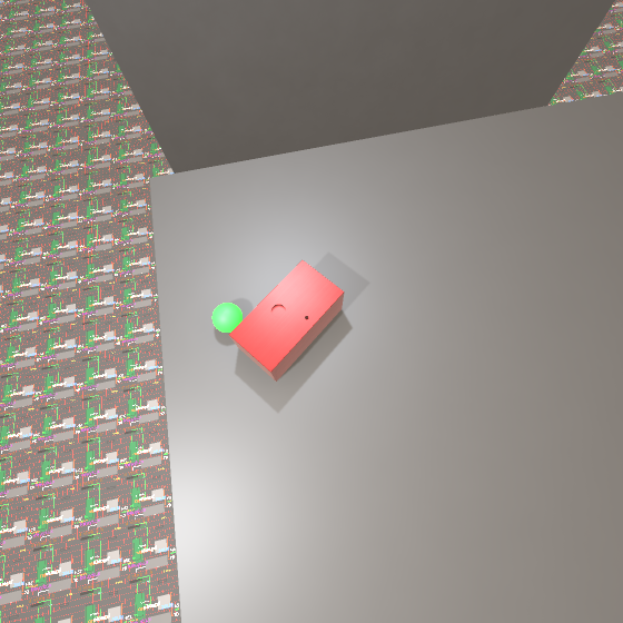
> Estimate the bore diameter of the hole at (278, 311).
approximately 0.8 in
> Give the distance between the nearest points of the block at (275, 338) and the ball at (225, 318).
approximately 0.6 in
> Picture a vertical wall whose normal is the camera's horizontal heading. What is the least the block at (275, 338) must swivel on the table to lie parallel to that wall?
approximately 49°
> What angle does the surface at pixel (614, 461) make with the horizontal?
approximately 0°
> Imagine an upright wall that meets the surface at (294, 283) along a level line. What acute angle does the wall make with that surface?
approximately 90°
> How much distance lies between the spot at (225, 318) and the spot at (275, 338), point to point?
approximately 3.3 in
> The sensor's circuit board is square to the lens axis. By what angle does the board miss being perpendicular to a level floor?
approximately 69°
